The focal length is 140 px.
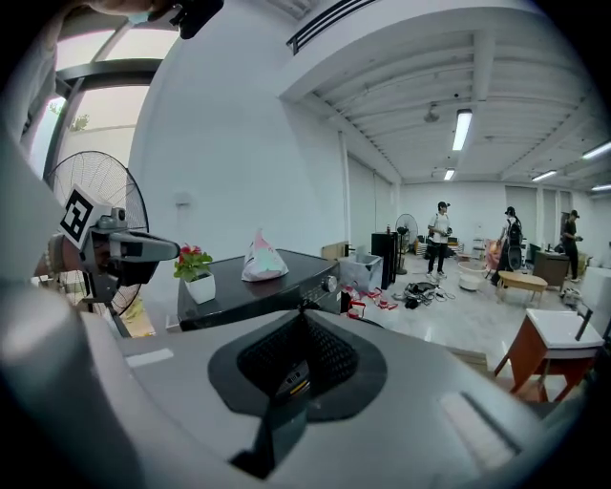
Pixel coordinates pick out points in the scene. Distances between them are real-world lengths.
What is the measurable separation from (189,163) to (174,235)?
48.9cm

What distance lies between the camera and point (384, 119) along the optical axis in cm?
168.9

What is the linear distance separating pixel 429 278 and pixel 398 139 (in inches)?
115.68

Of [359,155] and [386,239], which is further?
[359,155]

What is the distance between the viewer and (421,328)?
126.6 centimetres

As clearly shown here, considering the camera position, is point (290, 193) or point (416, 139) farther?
point (416, 139)

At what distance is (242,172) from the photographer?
1028 millimetres

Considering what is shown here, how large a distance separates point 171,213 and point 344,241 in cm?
201.7

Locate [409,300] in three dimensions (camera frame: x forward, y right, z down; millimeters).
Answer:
(1792, 1598, 918)

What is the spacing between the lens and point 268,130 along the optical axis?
1.127m

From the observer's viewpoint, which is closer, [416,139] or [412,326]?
[412,326]

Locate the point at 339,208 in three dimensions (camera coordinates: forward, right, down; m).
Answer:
(1.977, 0.512, -0.438)

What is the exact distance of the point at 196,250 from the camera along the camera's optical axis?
323 millimetres

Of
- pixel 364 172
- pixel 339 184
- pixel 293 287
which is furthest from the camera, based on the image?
pixel 364 172

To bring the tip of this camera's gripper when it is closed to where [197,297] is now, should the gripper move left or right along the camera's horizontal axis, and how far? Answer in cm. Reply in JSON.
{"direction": "left", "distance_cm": 25.9}

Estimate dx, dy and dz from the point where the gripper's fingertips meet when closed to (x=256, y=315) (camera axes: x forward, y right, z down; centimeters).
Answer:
(23.3, -11.5, 14.5)

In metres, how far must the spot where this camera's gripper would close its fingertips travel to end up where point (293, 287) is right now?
0.329

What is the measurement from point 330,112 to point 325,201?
1.258m

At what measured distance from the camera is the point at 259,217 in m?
1.164

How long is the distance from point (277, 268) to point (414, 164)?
4.899 m

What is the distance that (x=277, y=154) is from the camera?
1.223m

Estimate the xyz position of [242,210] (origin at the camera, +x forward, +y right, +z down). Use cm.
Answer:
(106.2, -46.8, -22.6)

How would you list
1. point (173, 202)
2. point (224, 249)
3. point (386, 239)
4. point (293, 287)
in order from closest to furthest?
point (293, 287), point (173, 202), point (224, 249), point (386, 239)

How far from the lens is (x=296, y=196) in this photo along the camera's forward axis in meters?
1.423

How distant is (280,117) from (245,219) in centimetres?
109.4

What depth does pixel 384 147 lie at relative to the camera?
8.581ft

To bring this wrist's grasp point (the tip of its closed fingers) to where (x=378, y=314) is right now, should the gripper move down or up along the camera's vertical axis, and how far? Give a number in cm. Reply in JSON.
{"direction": "down", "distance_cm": 49.5}
